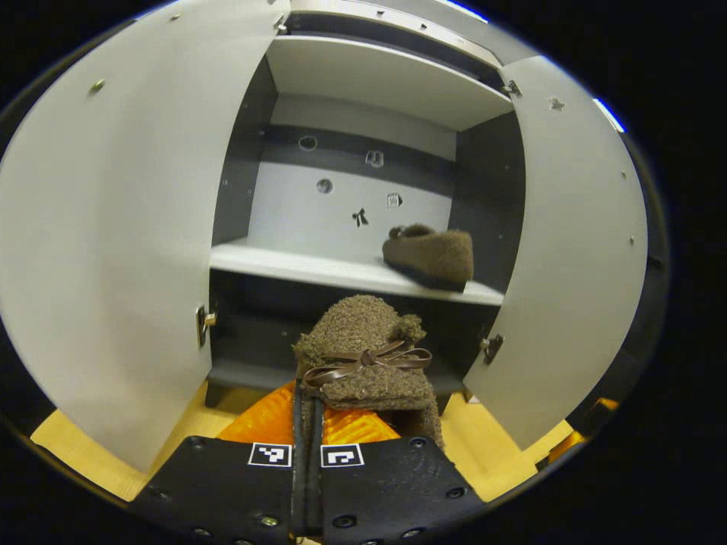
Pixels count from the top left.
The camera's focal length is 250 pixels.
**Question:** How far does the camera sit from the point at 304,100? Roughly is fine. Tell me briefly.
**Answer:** It's roughly 45 cm from the lens.

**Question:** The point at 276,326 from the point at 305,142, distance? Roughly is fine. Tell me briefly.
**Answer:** It's about 50 cm.

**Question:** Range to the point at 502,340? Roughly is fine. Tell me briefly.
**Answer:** Its depth is about 37 cm.

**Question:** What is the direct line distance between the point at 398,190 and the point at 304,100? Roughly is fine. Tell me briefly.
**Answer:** Somewhere around 36 cm.

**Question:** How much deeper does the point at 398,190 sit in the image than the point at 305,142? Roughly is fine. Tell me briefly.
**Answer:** Looks like 8 cm.

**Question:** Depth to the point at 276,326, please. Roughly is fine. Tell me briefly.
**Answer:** Maybe 51 cm.

